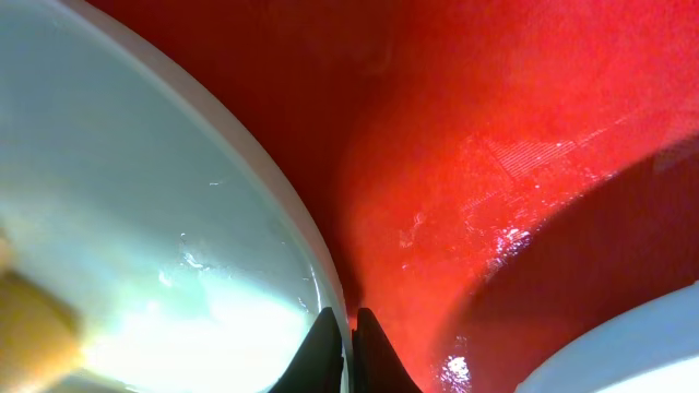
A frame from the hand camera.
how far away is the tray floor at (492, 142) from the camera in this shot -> 67 millimeters.
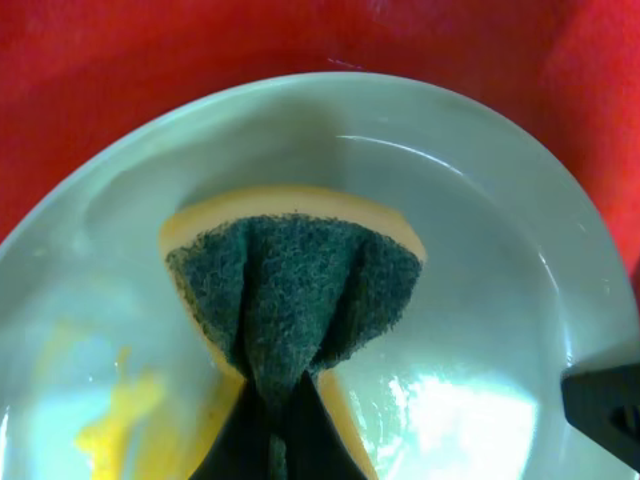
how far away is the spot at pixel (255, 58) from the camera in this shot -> 110 millimeters.
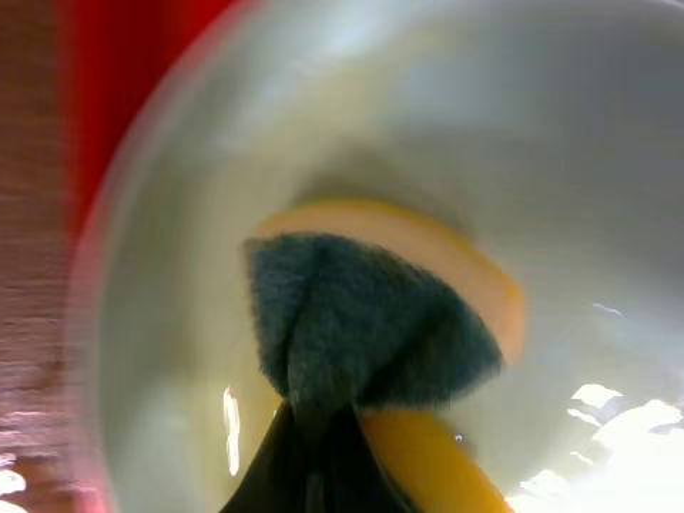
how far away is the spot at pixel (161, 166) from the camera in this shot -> 109 millimeters.
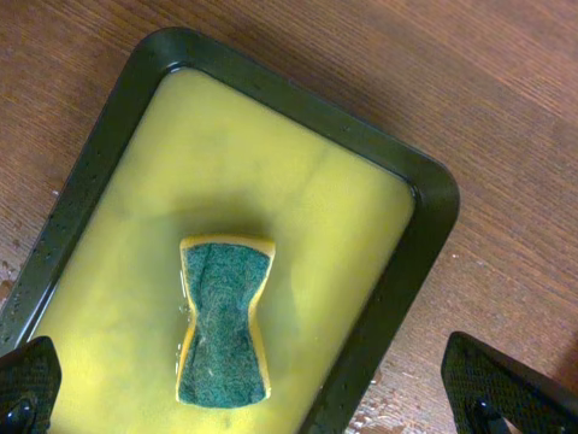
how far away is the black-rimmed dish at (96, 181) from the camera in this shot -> 213 millimeters.
